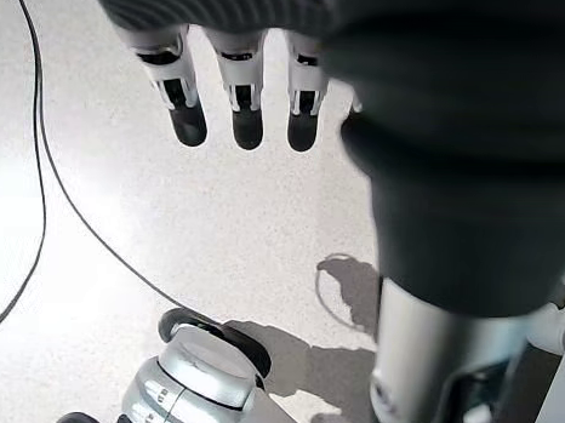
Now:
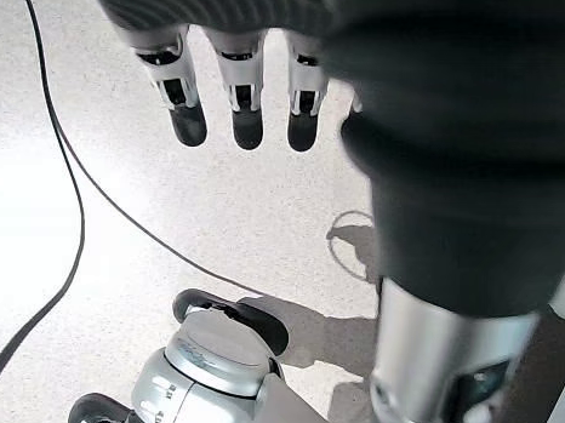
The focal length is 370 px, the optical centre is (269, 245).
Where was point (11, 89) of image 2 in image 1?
[12, 113]
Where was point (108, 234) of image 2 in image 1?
[97, 254]
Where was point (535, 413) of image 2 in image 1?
out of view
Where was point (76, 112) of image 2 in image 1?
[74, 137]
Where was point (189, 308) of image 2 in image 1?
[176, 325]
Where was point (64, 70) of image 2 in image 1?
[65, 98]
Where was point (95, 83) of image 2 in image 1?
[93, 111]
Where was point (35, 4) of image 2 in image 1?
[41, 37]
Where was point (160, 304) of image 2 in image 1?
[145, 324]
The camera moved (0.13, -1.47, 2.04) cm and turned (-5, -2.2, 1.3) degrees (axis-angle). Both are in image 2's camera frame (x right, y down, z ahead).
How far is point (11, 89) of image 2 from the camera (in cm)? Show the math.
Match in image 1: (12, 113)
Lens distortion: too large to triangulate
Depth ≈ 56.9 cm
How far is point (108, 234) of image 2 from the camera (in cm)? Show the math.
Match in image 1: (97, 254)
Lens distortion: small
With the camera's turn undone = (97, 254) rotated by (5, 2.2, -1.3) degrees = (114, 225)
Parallax in y = 225 − 234 = -9 px, too small to triangulate
Depth ≈ 59.1 cm
